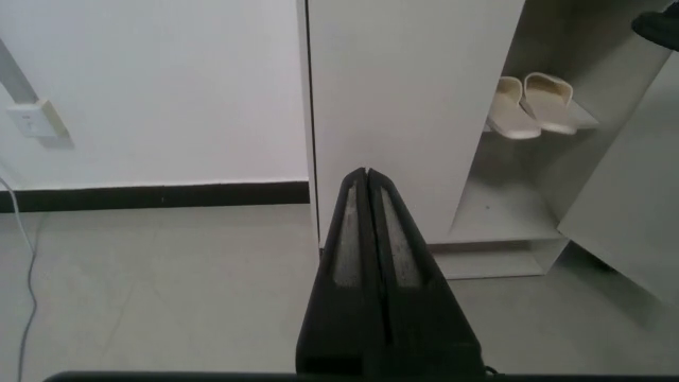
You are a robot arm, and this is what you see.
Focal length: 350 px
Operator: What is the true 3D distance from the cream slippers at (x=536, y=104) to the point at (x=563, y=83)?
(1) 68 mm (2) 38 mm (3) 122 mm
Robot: 1
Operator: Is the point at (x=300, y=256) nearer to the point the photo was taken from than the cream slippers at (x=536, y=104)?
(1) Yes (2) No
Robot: 2
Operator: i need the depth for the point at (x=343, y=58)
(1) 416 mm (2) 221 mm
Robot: 1
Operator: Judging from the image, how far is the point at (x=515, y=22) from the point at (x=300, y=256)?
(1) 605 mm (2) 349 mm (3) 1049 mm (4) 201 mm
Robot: 1
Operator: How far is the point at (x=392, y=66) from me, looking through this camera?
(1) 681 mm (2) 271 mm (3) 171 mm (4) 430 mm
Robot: 4
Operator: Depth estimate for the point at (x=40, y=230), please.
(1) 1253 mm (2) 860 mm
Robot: 2
